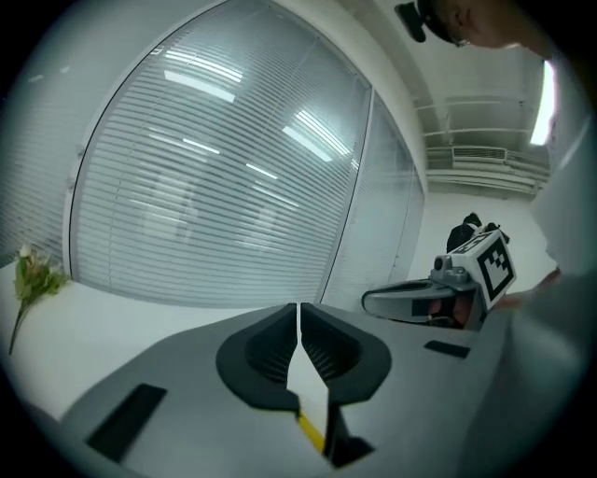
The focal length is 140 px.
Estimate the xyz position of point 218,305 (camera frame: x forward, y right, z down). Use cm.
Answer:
(45.1, -30.0, 25.3)

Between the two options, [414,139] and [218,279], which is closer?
[218,279]

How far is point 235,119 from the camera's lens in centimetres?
36.6

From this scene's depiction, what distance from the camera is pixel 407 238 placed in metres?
1.595

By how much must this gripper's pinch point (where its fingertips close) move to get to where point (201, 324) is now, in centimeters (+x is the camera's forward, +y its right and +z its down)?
(22.9, -30.6, 21.2)

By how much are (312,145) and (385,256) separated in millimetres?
1172

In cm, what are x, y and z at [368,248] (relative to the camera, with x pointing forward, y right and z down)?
(99.1, 51.9, 8.4)

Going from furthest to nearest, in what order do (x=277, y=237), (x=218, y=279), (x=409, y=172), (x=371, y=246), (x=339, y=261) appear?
(x=409, y=172)
(x=371, y=246)
(x=339, y=261)
(x=277, y=237)
(x=218, y=279)

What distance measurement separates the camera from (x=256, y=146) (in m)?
0.432

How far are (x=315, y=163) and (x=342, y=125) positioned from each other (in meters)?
0.336

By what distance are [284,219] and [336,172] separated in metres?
0.383

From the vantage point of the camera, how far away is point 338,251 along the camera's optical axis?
769mm

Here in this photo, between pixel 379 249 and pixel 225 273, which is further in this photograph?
pixel 379 249

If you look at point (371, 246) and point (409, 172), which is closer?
point (371, 246)

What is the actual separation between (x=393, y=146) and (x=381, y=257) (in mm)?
1042

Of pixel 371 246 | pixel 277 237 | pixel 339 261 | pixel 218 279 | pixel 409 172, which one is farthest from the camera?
pixel 409 172

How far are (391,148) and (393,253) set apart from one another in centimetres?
103.9

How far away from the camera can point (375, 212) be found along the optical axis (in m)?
0.959

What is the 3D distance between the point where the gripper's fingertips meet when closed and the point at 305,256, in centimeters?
55.7

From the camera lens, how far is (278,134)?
0.466 m

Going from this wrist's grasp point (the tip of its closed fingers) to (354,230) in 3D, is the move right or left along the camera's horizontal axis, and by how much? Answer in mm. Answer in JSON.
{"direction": "right", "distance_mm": 325}

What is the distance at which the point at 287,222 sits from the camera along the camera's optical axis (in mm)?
574

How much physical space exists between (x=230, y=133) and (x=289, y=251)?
0.498 m

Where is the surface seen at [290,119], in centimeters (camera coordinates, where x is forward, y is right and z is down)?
(47.5, -3.7, -48.5)

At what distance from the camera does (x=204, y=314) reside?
0.388 meters

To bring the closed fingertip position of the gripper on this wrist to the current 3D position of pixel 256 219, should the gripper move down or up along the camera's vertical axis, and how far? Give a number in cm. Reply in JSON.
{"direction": "up", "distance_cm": 11.7}

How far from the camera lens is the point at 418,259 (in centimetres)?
200.0
